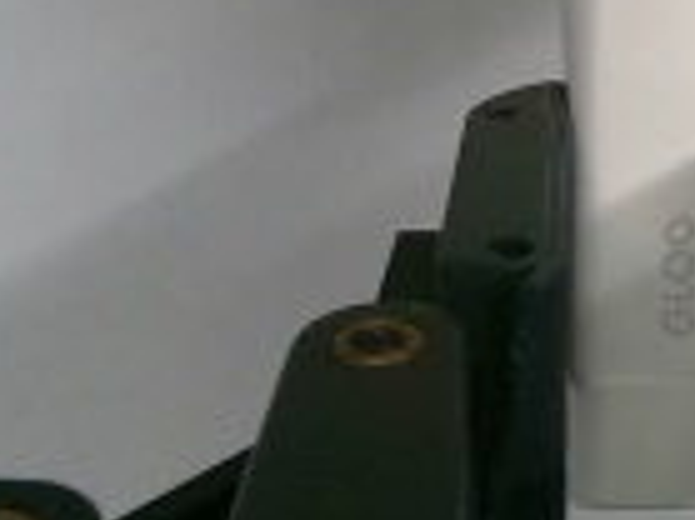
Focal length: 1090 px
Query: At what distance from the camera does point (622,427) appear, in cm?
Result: 8.9cm
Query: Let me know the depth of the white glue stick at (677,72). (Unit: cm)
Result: 8.2cm
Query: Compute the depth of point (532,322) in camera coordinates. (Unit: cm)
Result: 7.3cm
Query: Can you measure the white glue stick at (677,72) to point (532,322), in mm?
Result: 25mm
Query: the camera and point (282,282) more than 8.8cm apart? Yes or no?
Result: Yes
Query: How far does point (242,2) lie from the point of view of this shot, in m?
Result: 0.168m
